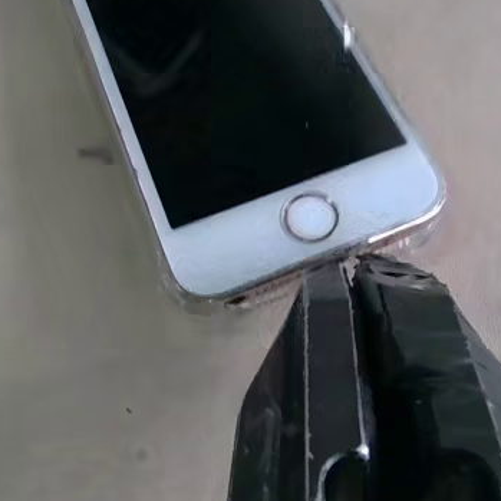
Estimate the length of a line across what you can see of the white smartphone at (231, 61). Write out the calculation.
Real size ≈ 5.9 cm
Edges: (109, 107), (345, 20)
Size in the image = sqrt((345 - 109)^2 + (107 - 20)^2) = 252 px
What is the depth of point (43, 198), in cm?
12.4
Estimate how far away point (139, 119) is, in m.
0.121
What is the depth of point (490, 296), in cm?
12.2
